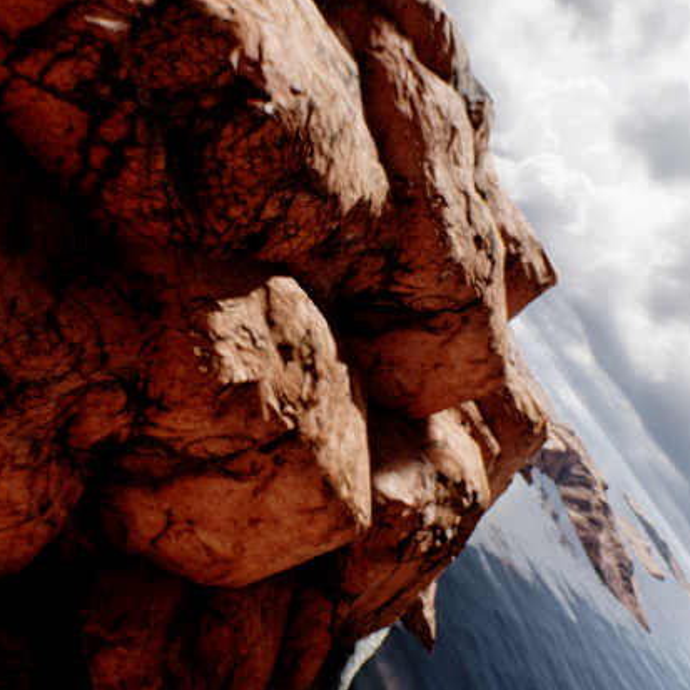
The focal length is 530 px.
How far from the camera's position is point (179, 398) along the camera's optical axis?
65.0ft

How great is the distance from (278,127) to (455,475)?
88.0ft

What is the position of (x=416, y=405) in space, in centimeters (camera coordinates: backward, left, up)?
(-3747, -474, -393)

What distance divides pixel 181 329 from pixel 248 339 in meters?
2.94

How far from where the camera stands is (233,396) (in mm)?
21262

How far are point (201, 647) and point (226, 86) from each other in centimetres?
2518

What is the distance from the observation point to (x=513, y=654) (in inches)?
2746

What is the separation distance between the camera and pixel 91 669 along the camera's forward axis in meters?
22.9

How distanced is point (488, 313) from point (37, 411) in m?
26.3

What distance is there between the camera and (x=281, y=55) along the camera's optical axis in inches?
746

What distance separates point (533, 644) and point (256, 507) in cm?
6733

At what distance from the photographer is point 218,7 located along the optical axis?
56.7 ft

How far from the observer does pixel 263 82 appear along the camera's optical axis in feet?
59.5

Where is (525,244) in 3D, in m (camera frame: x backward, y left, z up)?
(-41.89, -13.57, 7.79)

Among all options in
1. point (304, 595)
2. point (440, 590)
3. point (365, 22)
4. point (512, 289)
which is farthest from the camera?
point (440, 590)

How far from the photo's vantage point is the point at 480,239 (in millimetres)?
33324

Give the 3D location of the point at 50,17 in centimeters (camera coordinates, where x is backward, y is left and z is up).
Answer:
(-1494, 908, 1016)

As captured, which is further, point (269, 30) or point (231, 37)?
point (269, 30)

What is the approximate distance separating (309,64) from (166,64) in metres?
6.47

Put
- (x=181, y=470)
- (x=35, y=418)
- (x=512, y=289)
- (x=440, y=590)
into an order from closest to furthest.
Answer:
(x=35, y=418), (x=181, y=470), (x=512, y=289), (x=440, y=590)

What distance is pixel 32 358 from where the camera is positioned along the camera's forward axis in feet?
54.5

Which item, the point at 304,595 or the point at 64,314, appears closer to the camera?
the point at 64,314

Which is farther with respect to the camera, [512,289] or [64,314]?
[512,289]
